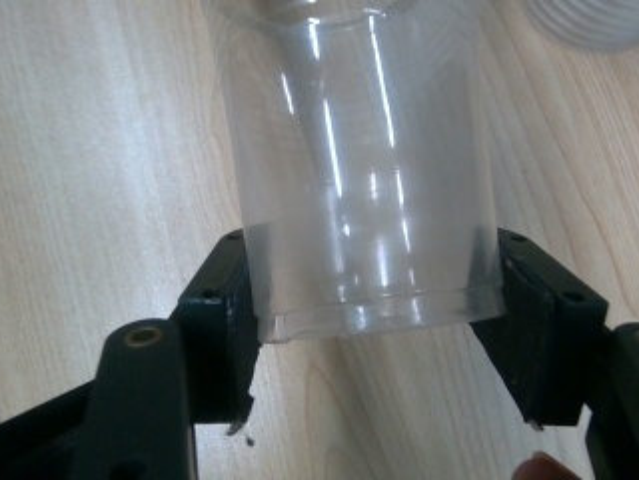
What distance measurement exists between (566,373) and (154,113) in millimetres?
161

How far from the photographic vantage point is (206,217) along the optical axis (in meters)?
0.167

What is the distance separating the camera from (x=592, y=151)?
0.176 metres

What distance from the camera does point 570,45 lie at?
0.177 metres

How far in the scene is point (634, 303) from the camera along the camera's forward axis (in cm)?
17.0

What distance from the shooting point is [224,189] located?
6.64 inches

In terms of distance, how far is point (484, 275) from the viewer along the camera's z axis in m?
0.084

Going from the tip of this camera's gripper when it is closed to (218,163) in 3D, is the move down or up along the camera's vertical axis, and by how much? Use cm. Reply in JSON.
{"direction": "up", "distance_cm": 3.8}

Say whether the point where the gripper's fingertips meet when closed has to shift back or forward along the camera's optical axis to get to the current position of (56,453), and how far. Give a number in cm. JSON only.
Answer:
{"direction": "back", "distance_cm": 4.9}

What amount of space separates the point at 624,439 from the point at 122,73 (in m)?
0.189

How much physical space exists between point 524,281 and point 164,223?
13.1cm

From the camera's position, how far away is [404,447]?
162 mm

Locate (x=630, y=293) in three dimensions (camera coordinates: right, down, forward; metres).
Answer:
(0.125, 0.021, 0.171)

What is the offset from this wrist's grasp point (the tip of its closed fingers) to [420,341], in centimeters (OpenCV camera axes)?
(2.8, 3.0, 5.4)

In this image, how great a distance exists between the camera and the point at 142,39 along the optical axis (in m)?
0.173

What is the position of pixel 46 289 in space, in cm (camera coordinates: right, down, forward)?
(-10.2, 1.8, 16.3)

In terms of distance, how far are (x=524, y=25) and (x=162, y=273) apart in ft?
0.586

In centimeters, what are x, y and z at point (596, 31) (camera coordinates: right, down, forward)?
(10.8, -8.1, 16.6)

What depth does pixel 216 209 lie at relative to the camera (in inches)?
6.61

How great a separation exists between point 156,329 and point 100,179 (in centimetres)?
11.8

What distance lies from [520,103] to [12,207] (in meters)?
0.204

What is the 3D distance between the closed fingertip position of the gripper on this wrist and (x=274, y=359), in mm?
69
